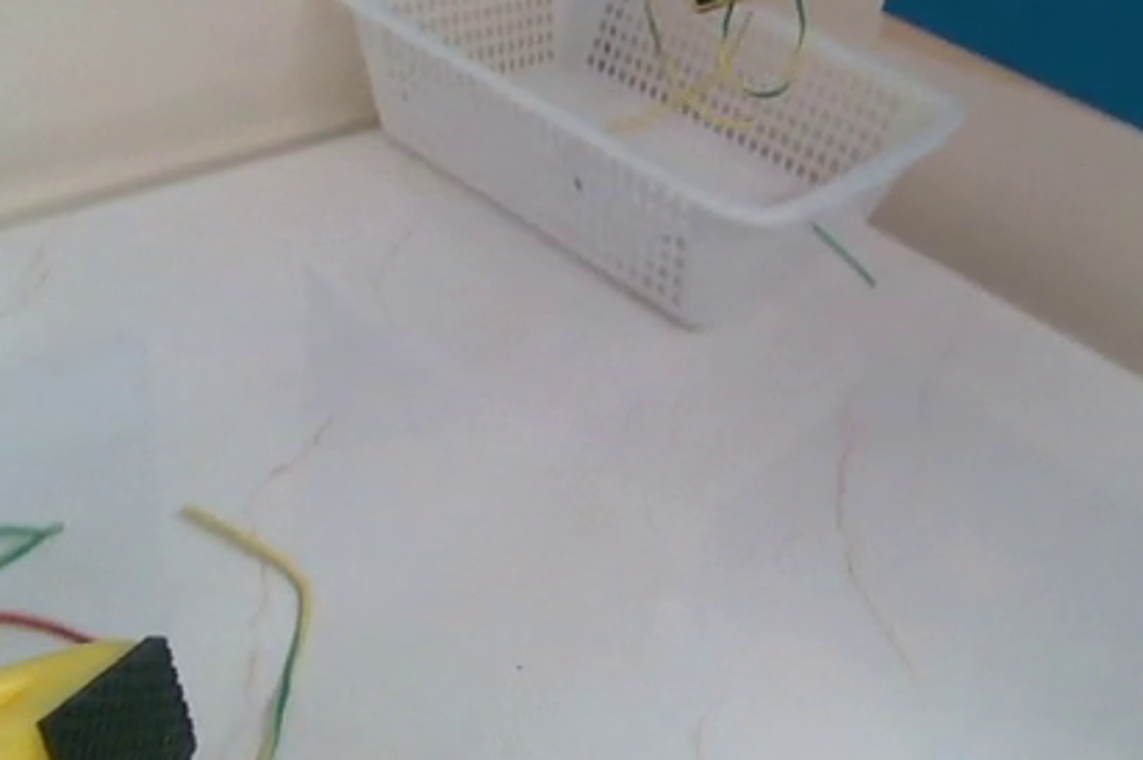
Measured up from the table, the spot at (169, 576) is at 0 cm.
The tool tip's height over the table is 28 cm.
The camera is 36 cm above the table.
